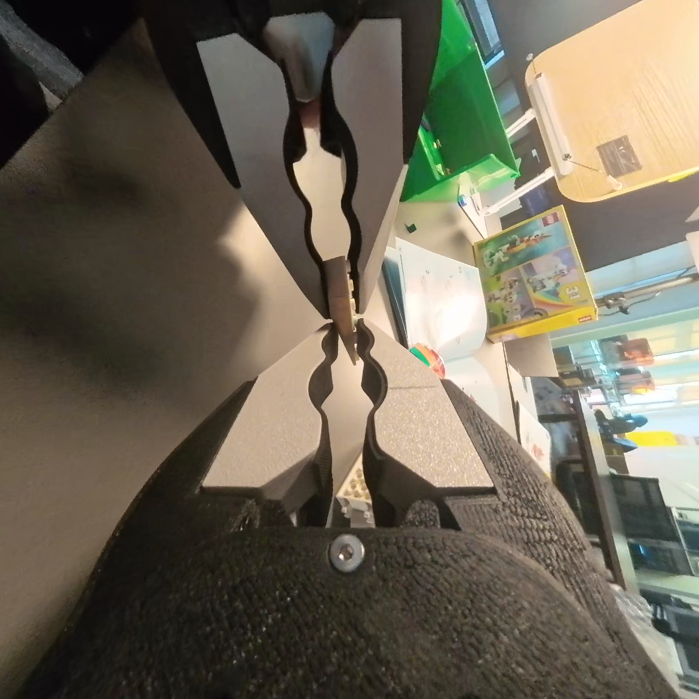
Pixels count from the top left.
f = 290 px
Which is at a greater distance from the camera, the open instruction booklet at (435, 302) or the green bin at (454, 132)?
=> The green bin
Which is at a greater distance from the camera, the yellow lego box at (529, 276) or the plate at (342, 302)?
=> The yellow lego box
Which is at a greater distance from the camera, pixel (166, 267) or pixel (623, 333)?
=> Pixel (623, 333)
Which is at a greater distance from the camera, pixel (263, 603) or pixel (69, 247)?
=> Pixel (69, 247)
